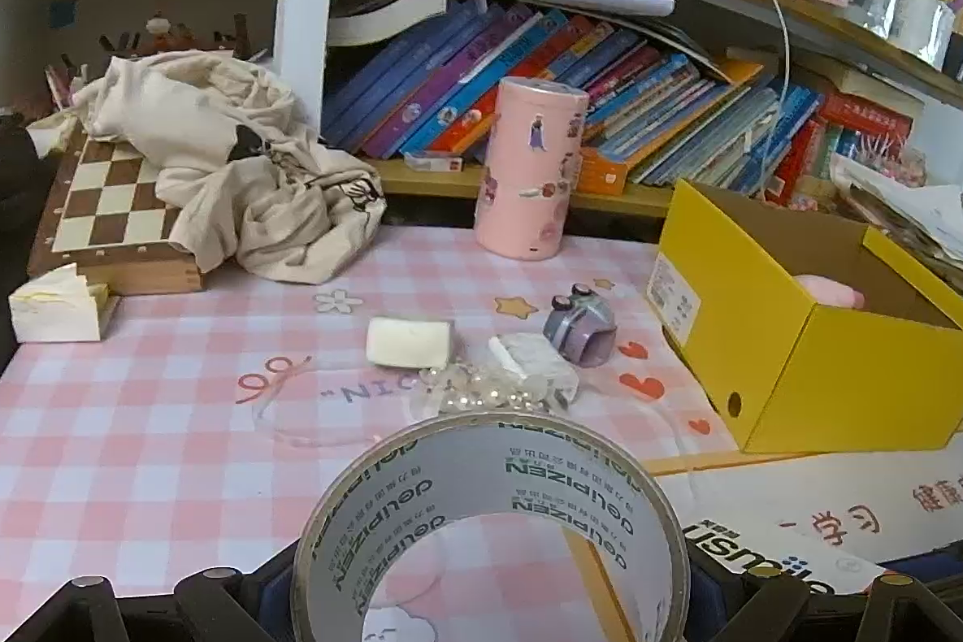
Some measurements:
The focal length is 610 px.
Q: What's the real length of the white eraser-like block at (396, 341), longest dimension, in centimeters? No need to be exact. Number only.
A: 5
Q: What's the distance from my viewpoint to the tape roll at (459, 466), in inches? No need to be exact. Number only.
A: 6
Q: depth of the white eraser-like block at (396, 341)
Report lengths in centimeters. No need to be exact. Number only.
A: 38
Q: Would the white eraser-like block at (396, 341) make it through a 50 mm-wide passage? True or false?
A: True
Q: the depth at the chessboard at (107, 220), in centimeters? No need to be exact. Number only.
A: 39
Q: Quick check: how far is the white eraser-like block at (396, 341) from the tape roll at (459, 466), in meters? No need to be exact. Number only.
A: 0.24
